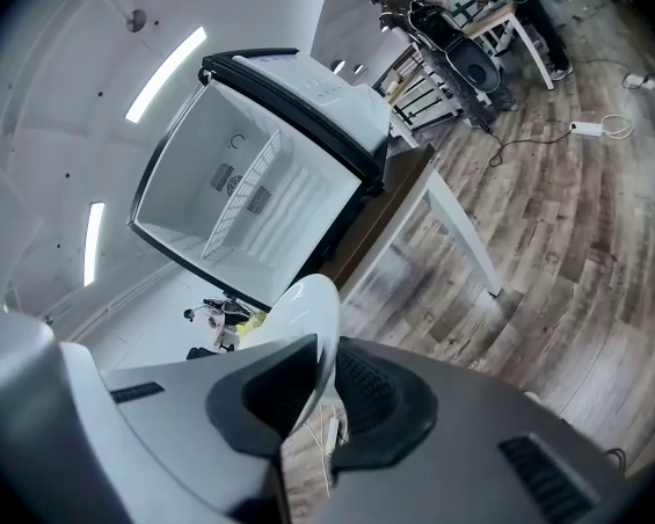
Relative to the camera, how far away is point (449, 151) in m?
1.38

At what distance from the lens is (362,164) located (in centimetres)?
33.1

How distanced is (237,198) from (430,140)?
8.283 feet

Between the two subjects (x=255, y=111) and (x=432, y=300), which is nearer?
(x=255, y=111)

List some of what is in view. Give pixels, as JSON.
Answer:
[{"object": "plate", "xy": [304, 307]}]

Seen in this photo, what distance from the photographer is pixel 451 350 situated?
68.3 centimetres

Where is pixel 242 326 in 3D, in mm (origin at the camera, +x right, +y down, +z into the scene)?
(-258, 198, 493)

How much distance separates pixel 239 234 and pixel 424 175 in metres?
0.57

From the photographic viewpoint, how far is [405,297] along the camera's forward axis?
3.580 ft

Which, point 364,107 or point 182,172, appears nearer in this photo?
point 364,107

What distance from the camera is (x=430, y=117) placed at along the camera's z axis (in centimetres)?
194.5

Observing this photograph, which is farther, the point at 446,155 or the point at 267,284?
the point at 446,155

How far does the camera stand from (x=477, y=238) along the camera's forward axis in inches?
17.53

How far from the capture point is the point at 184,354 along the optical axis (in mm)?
3135

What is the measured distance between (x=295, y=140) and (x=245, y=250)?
39.3cm

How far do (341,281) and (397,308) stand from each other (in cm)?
90.3

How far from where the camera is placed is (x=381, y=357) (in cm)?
7.9

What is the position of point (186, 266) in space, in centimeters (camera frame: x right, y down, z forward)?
(-34.0, 1.3, 35.7)
